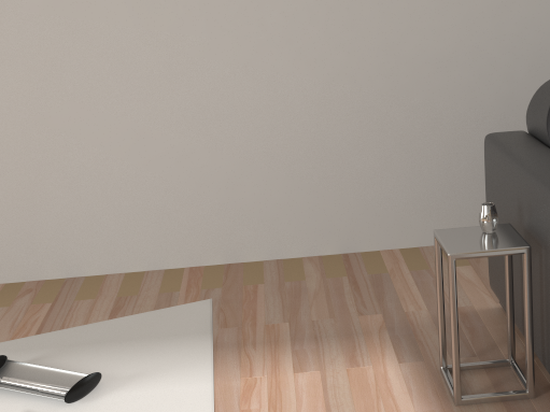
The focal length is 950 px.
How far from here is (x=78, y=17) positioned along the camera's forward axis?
12.7 ft

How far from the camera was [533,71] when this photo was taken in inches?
157

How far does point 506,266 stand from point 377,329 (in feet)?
2.06

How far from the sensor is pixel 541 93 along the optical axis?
3226 millimetres

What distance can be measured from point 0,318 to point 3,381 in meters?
2.28

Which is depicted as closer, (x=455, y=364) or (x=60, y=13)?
(x=455, y=364)

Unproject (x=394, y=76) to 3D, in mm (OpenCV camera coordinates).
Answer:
(508, -549, 3977)

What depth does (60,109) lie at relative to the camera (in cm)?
398

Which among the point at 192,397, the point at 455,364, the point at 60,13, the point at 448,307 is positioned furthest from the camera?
the point at 60,13

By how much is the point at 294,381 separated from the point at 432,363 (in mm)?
450

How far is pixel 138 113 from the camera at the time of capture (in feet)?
13.1

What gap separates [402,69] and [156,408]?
2.73m

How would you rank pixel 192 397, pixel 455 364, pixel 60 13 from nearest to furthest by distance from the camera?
pixel 192 397 → pixel 455 364 → pixel 60 13

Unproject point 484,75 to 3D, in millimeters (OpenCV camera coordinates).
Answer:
(897, -556, 3984)

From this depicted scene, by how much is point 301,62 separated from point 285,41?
0.37 ft

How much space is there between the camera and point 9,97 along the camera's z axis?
3.96m

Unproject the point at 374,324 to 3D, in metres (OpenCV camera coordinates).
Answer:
(0.36, 0.42, 3.44)

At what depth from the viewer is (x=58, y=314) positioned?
379 centimetres

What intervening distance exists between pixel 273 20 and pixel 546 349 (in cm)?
181

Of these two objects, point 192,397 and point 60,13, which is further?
point 60,13

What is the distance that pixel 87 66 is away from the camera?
394cm

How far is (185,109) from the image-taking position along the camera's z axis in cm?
399

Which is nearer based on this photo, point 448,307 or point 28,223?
point 448,307
